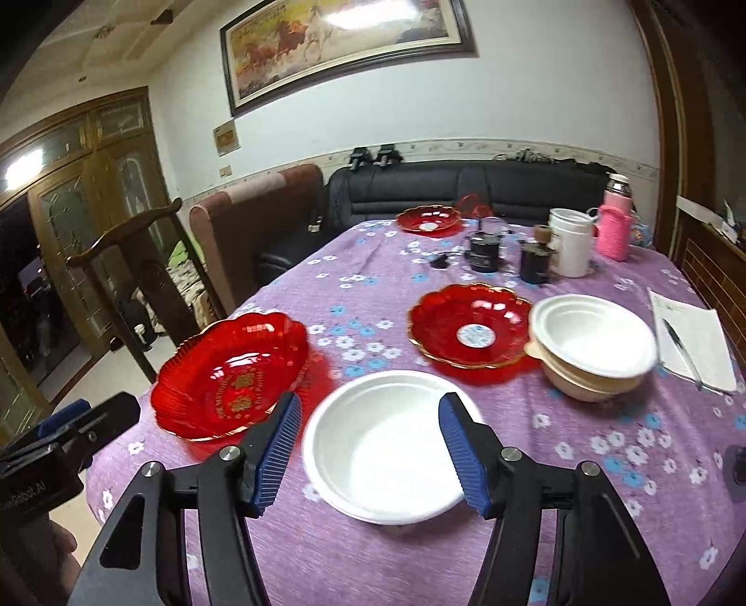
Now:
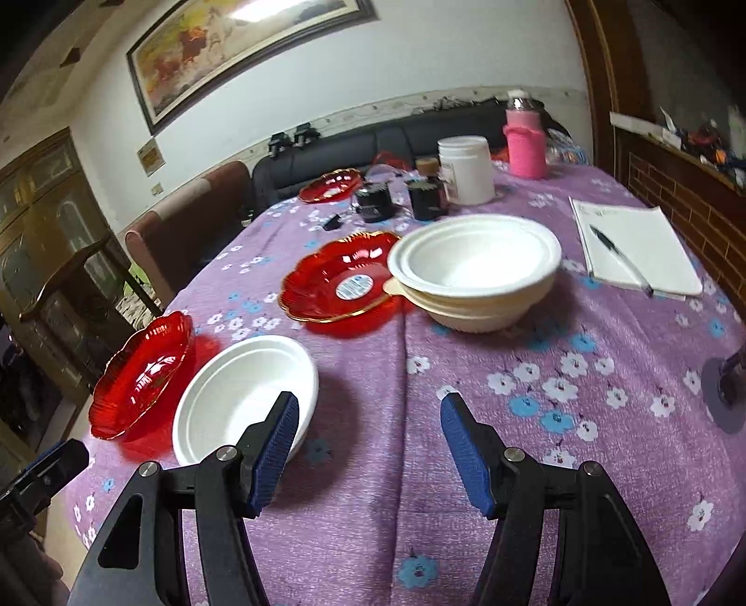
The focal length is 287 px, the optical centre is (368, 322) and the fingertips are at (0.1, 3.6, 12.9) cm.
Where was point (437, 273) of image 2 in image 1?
[563, 343]
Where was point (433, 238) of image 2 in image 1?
[561, 309]
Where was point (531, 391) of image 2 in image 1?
[618, 454]
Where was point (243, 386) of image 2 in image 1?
[374, 415]
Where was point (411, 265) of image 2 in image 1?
[548, 332]
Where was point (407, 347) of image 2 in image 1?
[531, 405]
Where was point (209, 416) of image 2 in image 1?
[334, 441]
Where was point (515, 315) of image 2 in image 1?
[618, 393]
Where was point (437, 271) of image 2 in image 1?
[562, 340]
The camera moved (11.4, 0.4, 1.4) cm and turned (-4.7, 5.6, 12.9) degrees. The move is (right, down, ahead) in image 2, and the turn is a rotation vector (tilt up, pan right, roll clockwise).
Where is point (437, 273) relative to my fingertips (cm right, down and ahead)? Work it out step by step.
Same point in image 1: (563, 343)
Lens distortion: too large to triangulate
Estimated depth: about 27.8 cm
Right of the camera: about 6.9 cm
Down from the camera: about -4.8 cm
Offset = (right, down, depth) - fingertips = (6.9, -4.8, 27.8) - (0.1, 3.6, 12.9) = (6.8, -8.4, 14.9) cm
Between the fingers? no
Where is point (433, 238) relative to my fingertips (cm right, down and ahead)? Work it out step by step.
Same point in image 1: (561, 309)
Lens distortion: too large to triangulate
Estimated depth: about 28.1 cm
Right of the camera: about 6.7 cm
Down from the camera: about -8.6 cm
Offset = (right, down, depth) - fingertips = (6.7, -8.6, 28.1) - (0.1, 3.6, 12.9) = (6.6, -12.2, 15.2) cm
Between the fingers? no
